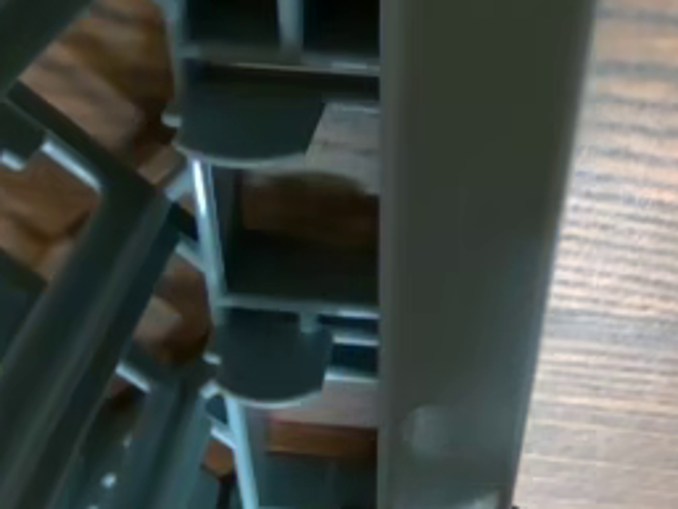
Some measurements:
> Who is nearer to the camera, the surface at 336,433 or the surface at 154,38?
surface at 154,38
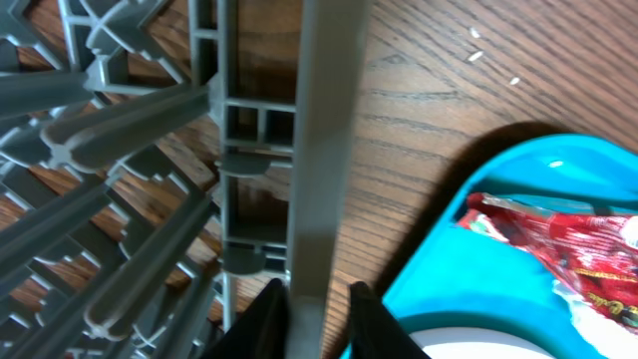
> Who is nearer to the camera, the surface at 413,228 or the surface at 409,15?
surface at 409,15
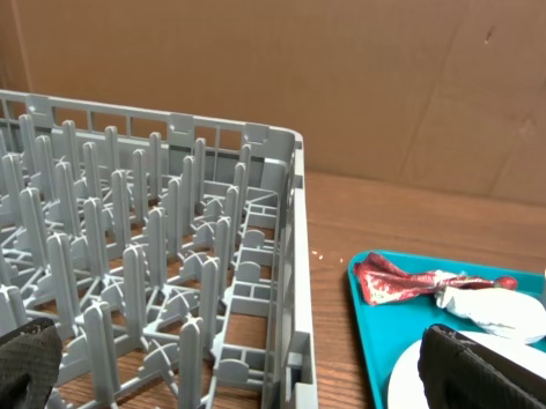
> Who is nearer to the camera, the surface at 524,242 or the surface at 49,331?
surface at 49,331
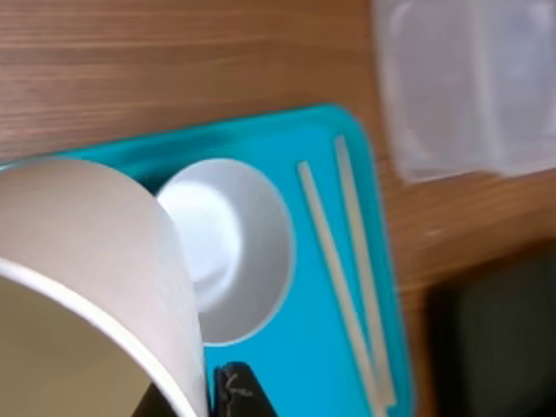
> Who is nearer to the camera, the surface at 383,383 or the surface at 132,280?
surface at 132,280
